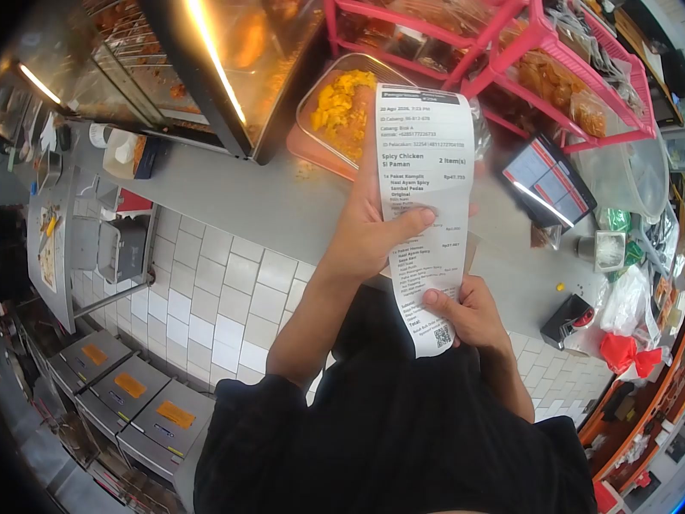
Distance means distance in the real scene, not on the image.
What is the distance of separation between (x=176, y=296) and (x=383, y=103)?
5.948ft

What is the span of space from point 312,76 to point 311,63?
0.032 meters

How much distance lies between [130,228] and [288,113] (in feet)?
4.343

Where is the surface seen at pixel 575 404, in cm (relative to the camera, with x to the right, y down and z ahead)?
(255.7, 170.2, 170.3)

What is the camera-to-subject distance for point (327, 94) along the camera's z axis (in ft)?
1.504

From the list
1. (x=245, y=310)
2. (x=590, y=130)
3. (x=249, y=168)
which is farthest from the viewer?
(x=245, y=310)

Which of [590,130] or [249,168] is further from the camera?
[249,168]

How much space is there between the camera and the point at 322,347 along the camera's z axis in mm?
304

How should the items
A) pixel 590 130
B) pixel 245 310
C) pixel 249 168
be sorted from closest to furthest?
pixel 590 130
pixel 249 168
pixel 245 310

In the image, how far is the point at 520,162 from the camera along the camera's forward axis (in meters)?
0.448

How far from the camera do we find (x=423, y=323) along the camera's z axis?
0.877 feet

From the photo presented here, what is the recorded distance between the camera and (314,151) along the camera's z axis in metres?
0.513

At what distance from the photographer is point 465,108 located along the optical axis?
6.75 inches

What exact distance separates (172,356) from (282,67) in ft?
6.598

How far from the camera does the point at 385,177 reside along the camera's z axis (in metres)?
0.212

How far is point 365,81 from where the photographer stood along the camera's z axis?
0.454 metres

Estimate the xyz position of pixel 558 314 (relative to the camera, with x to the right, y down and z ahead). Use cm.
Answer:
(61.8, 17.3, 55.7)

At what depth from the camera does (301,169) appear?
1.733ft

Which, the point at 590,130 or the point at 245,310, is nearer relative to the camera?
the point at 590,130

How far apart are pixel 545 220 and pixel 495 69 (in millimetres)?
388

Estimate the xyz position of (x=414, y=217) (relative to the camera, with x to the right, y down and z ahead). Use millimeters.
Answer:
(59, -32, 210)

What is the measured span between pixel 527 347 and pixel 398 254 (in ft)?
6.580
